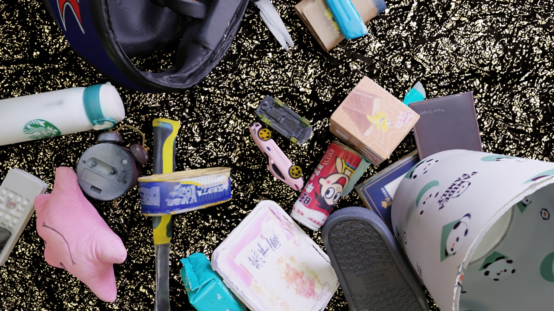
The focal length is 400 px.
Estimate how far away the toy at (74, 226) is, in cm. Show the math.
Endpoints: (41, 194), (114, 300)
True span ≈ 18.5 cm
Span in pixels = √((114 − 41)² + (300 − 194)²) = 129 px
Distance from the camera = focal length × true span ÷ span in pixels = 400 × 18.5 ÷ 129 = 57.4 cm
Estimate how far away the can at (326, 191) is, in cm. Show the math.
Endpoints: (350, 147), (303, 225)
True span ≈ 13.8 cm
Span in pixels = √((350 − 303)² + (225 − 147)²) = 91 px
Distance from the camera = focal length × true span ÷ span in pixels = 400 × 13.8 ÷ 91 = 60.7 cm
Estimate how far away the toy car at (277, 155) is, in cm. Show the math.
Endpoints: (248, 128), (302, 186)
True span ≈ 12.0 cm
Span in pixels = √((302 − 248)² + (186 − 128)²) = 79 px
Distance from the camera = focal length × true span ÷ span in pixels = 400 × 12.0 ÷ 79 = 60.8 cm
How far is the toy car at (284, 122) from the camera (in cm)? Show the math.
Endpoints: (260, 102), (309, 138)
True span ≈ 9.3 cm
Span in pixels = √((309 − 260)² + (138 − 102)²) = 61 px
Distance from the camera = focal length × true span ÷ span in pixels = 400 × 9.3 ÷ 61 = 61.0 cm
